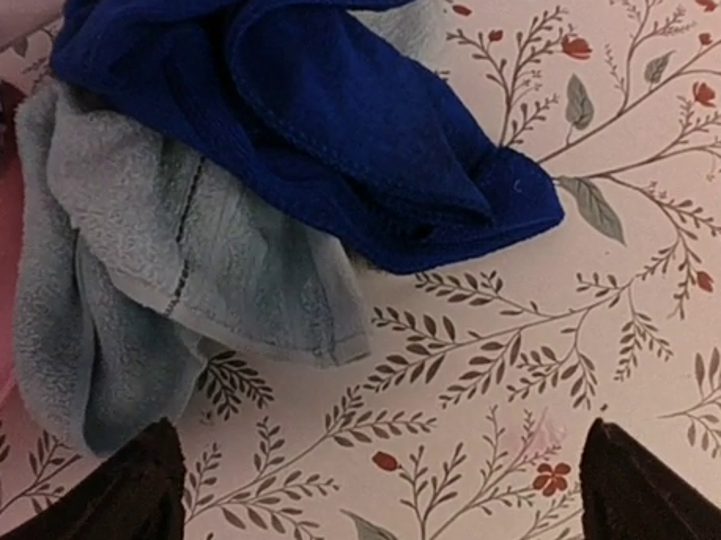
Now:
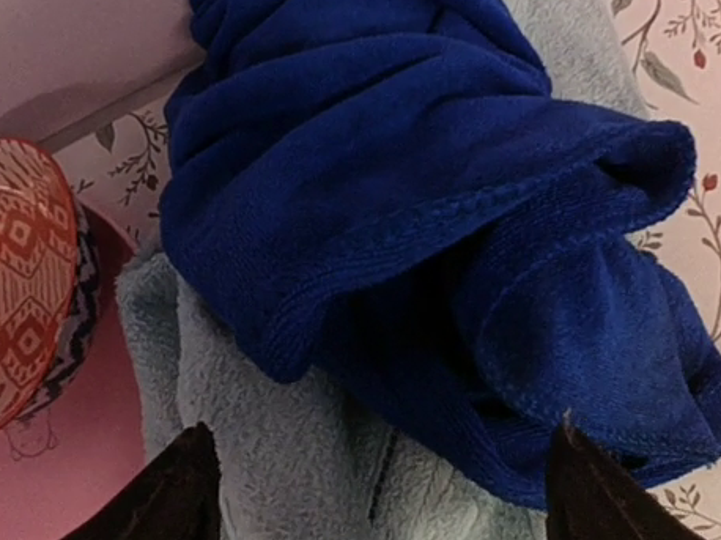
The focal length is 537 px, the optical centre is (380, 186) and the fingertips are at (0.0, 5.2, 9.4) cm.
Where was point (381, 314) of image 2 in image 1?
[181, 69]
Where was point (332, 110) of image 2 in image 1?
out of view
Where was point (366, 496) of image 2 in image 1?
[174, 226]
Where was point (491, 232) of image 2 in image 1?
out of view
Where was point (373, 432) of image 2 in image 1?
[183, 176]
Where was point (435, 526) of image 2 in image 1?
[229, 252]
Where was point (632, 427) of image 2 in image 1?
[396, 177]
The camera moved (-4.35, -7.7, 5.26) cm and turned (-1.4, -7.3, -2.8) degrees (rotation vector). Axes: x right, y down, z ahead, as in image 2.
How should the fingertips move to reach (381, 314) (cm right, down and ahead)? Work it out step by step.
Same point in image 1: (181, 69)
Lens distortion: significant, but it mostly cancels in the depth
Without the rotation = (181, 69) rotated by (1.4, 7.3, 2.8) degrees = (261, 52)
Parallax in y = 52 - 314 = -262 px
Pixels from centre = 52 - 186 = -134 px
Depth = (focal length * move down - pixels from centre * move ahead) / parallax = (537 * (-7.7) - (-134) * 5.26) / (-262) = (-4134.9 - (-704.84)) / (-262) = -3430.06 / (-262) = 13.1 cm
Right of the camera = (x - centre x) * depth / focal length = (381 - 380) * 13.1 / 537 = 0.0 cm
Down from the camera = (y - centre y) * depth / focal length = (314 - 186) * 13.1 / 537 = 3.1 cm
Offset = (right, down, depth) - fingertips = (0.0, 3.1, 13.1) - (0.0, 5.2, 9.4) = (0.0, -2.1, 3.7) cm
Between the fingers? no
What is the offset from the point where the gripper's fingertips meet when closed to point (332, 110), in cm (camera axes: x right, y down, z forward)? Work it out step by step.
Same point in image 1: out of view, so can't triangulate
Estimated depth ≈ 14.0 cm
Right of the camera = (x - centre x) * depth / focal length = (332 - 380) * 14.0 / 537 = -1.3 cm
Down from the camera = (y - centre y) * depth / focal length = (110 - 186) * 14.0 / 537 = -2.0 cm
Offset = (right, down, depth) - fingertips = (-1.3, -2.0, 14.0) - (0.0, 5.2, 9.4) = (-1.3, -7.2, 4.6) cm
Between the fingers? no
